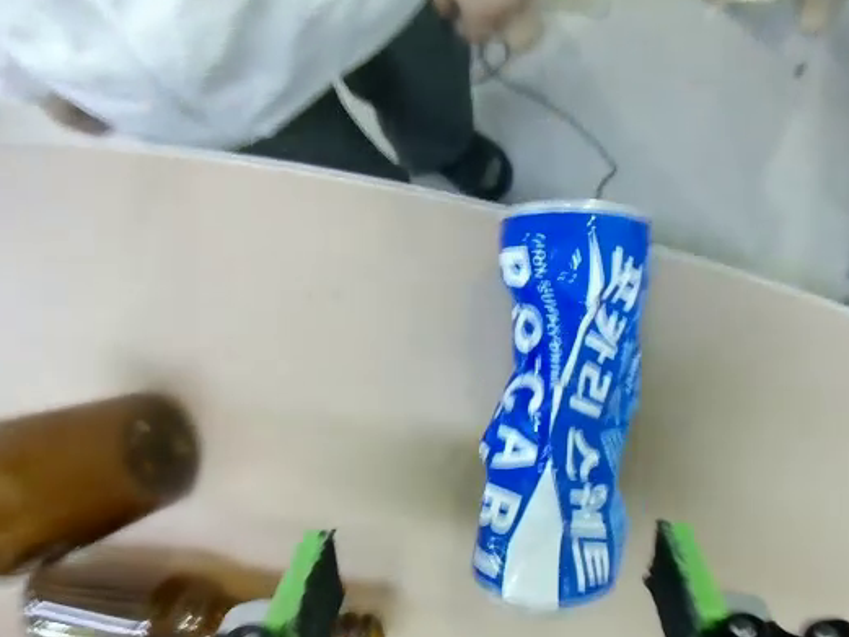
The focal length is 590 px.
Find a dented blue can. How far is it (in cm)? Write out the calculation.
Position in the image: (559, 411)
Edge pixels: (541, 608), (580, 203)
Span in the image = sqrt((580 - 541)**2 + (608 - 203)**2) = 407 px
Real span ~ 12.9 cm
Distance from the camera = focal length * real span / span in the image = 590 * 12.9 / 407 = 18.7 cm
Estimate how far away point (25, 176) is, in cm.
25.8
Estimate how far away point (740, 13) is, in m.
1.008
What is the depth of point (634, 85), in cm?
105.3
